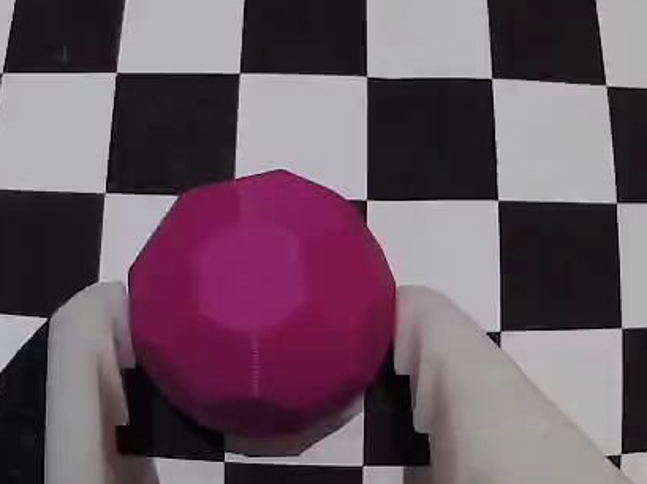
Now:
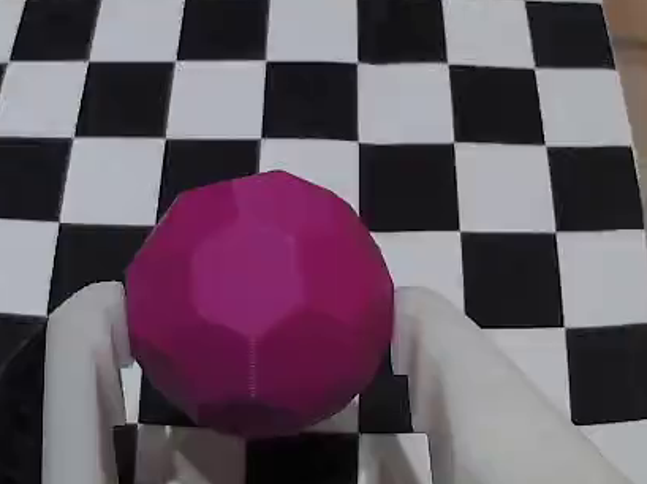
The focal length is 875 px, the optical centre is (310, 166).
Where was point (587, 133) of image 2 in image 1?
out of view
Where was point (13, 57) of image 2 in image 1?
out of view
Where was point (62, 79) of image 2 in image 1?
out of view
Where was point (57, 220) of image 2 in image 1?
out of view
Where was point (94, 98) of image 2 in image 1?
out of view
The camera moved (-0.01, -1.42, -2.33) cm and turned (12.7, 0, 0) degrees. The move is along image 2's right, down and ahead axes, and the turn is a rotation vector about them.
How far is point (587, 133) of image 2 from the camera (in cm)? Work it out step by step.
Match in image 1: out of view, so can't triangulate
Estimated depth ≈ 18.4 cm
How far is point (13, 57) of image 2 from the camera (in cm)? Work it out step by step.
Match in image 1: out of view, so can't triangulate
Estimated depth ≈ 19.0 cm
